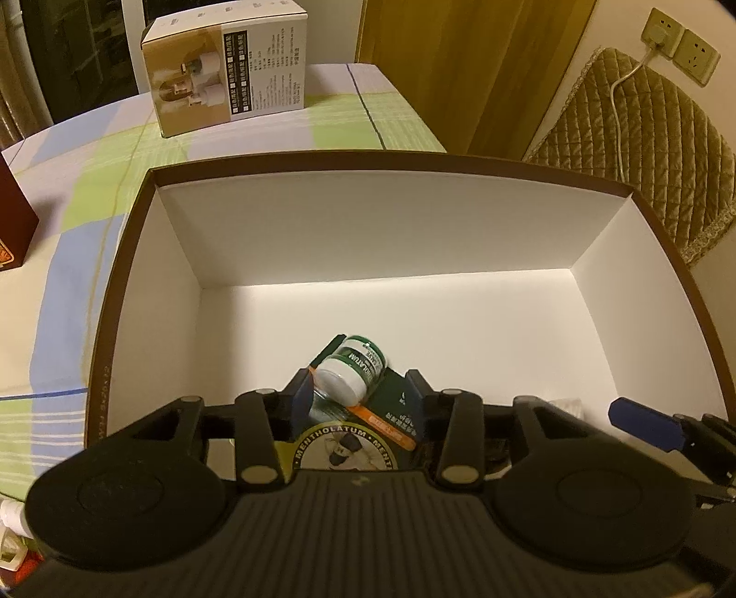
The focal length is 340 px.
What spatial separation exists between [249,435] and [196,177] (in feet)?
0.472

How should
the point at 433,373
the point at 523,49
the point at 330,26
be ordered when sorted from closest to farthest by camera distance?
the point at 433,373
the point at 523,49
the point at 330,26

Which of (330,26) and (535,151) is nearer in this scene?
(330,26)

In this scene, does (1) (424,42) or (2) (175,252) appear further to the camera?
(1) (424,42)

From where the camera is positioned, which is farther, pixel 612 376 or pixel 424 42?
pixel 424 42

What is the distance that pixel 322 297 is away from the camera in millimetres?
259

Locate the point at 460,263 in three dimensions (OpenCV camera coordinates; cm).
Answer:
(8.0, -2.5, 26.9)

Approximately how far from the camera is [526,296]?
11.10 inches

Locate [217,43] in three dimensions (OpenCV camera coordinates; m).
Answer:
(-0.153, -0.268, 0.271)

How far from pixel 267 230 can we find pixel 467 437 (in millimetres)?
173

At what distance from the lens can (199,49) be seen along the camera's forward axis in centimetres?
26.8

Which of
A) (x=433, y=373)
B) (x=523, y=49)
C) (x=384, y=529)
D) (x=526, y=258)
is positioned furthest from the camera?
(x=523, y=49)

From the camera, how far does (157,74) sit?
0.269m

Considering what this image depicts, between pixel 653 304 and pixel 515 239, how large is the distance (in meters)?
0.133

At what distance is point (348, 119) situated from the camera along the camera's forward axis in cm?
39.3

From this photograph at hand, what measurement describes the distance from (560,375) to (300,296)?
0.223 metres

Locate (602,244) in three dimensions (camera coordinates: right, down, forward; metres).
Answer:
(0.222, -0.046, 0.256)

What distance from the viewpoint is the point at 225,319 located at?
0.239 metres

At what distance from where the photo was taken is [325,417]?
7.95 inches

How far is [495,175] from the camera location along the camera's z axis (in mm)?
191

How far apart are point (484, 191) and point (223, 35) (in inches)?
12.31

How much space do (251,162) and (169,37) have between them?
0.841 feet

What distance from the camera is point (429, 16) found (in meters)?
0.438
